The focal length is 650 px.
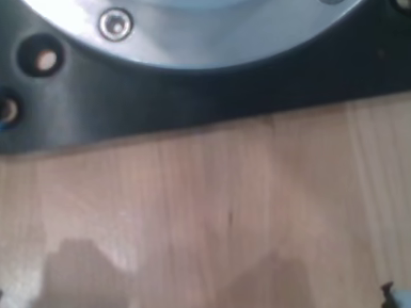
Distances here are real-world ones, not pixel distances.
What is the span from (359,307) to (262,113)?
56mm

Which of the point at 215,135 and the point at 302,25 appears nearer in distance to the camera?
the point at 302,25

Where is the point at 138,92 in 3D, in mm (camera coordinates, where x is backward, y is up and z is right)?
(-170, 16, -18)

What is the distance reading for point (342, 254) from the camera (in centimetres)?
17.0

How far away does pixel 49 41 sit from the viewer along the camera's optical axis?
0.17 meters

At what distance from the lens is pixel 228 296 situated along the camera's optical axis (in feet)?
0.56

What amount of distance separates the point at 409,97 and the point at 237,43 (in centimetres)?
5.1

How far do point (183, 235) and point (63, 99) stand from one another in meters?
0.05

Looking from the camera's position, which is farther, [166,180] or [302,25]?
[166,180]

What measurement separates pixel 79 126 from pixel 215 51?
0.04 m

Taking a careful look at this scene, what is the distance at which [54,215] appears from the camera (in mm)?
175

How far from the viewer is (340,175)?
0.562 ft

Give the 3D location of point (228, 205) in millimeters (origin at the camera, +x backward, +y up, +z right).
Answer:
(-172, -14, 6)

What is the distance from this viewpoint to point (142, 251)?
0.17 meters

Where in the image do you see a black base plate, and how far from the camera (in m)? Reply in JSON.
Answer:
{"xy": [213, 90], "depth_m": 0.157}

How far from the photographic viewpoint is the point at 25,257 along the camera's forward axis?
0.572 feet

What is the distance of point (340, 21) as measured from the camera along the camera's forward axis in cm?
15.5
